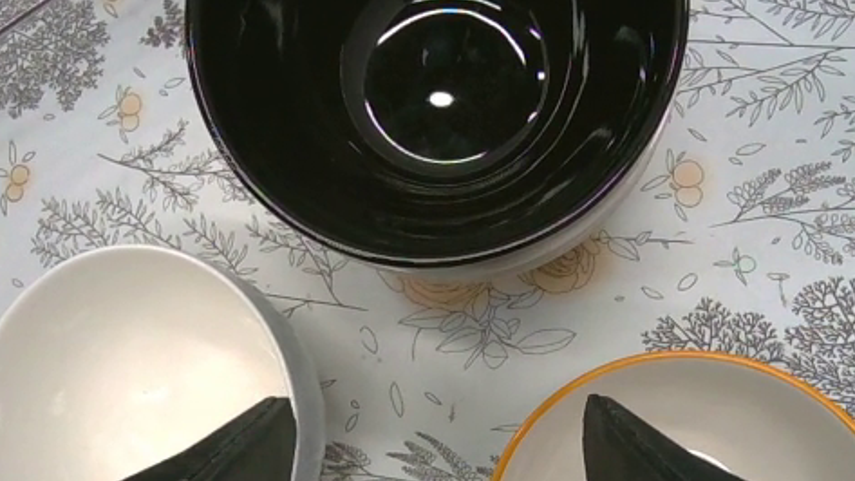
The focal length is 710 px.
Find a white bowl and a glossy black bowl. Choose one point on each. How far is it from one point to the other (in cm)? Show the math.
White bowl: pixel (136, 349), depth ≈ 26.1 cm
Glossy black bowl: pixel (436, 62), depth ≈ 20.1 cm
Difference across the image ≈ 13.9 cm
Depth difference = 26.1 - 20.1 = 6.0 cm
Total distance = √(difference across the image² + depth difference²) = √(13.9² + 6.0²) = 15.1 cm
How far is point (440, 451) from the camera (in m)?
0.26
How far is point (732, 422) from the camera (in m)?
0.21
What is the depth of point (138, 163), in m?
0.29
